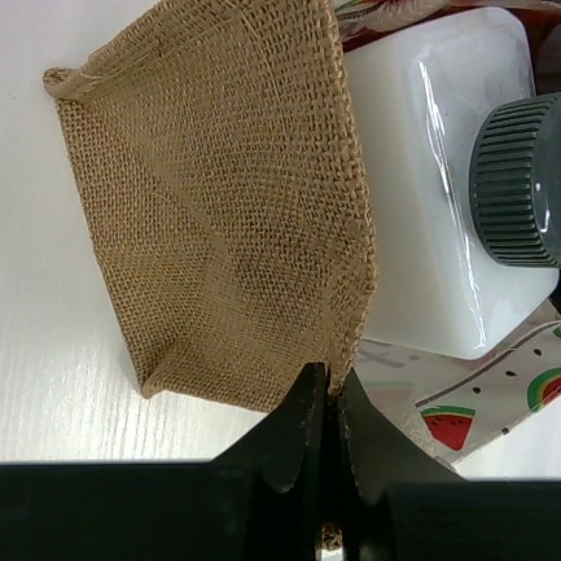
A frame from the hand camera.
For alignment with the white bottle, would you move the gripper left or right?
right
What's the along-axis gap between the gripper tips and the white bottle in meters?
0.014 metres
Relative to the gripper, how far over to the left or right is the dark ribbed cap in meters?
right by 0.040 metres
